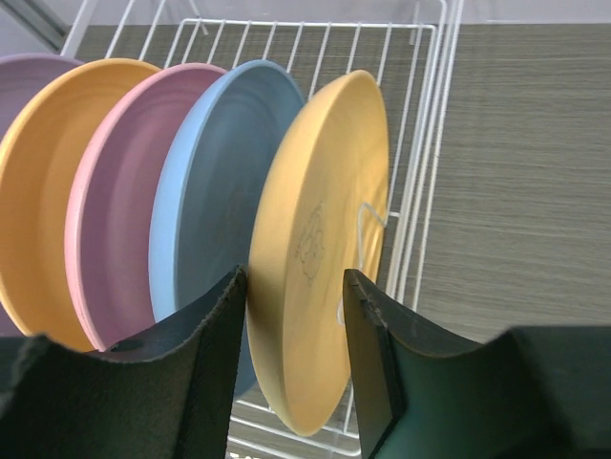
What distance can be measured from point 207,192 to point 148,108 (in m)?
0.055

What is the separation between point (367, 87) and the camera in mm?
196

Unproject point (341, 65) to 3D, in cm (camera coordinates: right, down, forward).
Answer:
(3.5, -16.7, 37.6)

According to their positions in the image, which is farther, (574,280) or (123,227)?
(574,280)

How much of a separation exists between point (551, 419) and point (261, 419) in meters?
0.311

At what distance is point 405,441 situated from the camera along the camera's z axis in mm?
69

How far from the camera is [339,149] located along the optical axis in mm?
192

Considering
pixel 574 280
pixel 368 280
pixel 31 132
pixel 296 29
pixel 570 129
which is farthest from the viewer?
pixel 296 29

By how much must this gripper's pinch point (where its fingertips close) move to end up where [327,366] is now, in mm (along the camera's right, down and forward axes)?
(15, 56, 57)

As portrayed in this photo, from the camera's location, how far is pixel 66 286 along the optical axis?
7.98 inches

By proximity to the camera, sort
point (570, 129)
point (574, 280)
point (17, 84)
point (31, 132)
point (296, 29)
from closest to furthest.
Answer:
point (31, 132) < point (17, 84) < point (574, 280) < point (570, 129) < point (296, 29)

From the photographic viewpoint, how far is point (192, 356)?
68mm

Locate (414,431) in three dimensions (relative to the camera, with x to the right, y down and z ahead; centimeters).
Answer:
(1.9, 3.4, 6.4)

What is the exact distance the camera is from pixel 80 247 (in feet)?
0.522

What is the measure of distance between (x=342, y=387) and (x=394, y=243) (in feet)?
0.446

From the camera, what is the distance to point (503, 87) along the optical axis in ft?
1.110

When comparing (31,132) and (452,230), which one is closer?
(31,132)

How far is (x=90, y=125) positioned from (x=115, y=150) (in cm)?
6.1

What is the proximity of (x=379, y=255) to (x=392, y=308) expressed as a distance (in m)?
0.197

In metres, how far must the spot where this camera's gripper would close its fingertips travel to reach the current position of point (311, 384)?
0.070

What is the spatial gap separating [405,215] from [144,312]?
22.0 cm

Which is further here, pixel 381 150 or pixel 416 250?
pixel 416 250

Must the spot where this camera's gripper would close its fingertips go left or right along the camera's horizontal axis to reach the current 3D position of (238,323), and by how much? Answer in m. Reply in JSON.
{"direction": "left", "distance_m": 0.019}

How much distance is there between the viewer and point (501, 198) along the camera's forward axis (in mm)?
314

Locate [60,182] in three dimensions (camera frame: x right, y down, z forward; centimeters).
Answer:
(-13.3, -2.7, 20.0)

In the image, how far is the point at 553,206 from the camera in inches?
11.96

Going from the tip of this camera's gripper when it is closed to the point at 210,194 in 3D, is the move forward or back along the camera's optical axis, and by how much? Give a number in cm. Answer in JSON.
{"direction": "forward", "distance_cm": 3.9}
